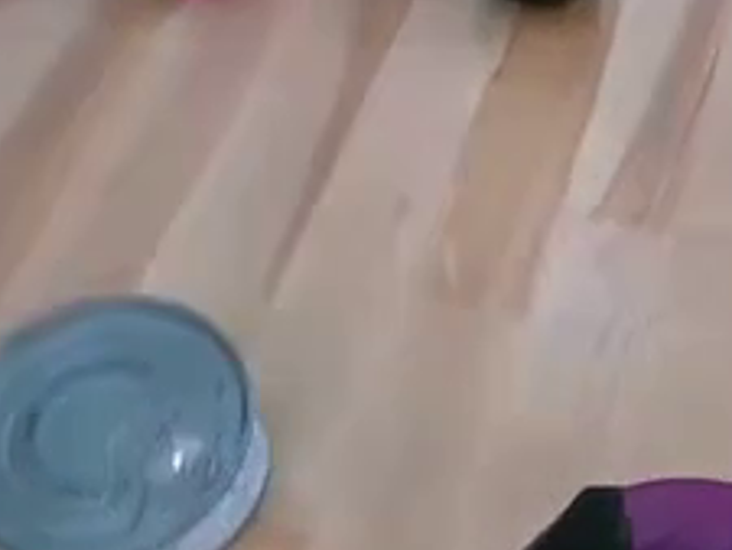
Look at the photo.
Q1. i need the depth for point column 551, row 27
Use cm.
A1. The camera is 44.6 cm from point column 551, row 27.

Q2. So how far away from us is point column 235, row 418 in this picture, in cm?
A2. Roughly 32.2 cm from the viewpoint.

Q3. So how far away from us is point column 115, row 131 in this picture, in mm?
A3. About 437 mm.

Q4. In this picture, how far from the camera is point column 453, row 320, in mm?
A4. 365 mm from the camera.

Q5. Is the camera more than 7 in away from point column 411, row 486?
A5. Yes.

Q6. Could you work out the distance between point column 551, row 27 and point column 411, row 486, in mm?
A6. Looks like 213 mm.

